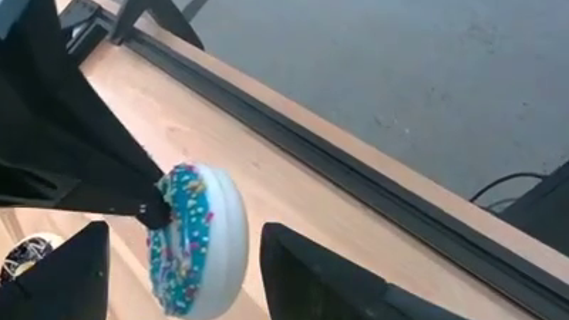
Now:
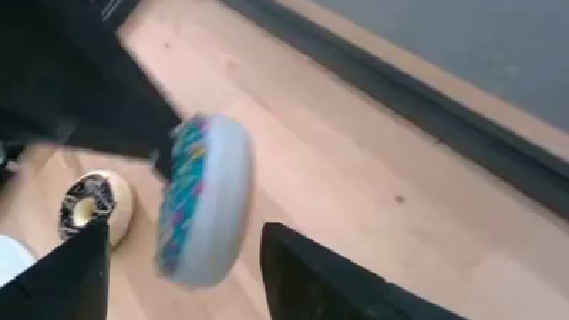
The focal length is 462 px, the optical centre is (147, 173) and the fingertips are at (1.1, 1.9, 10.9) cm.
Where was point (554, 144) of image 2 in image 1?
[452, 207]
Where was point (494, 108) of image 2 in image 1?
[401, 173]
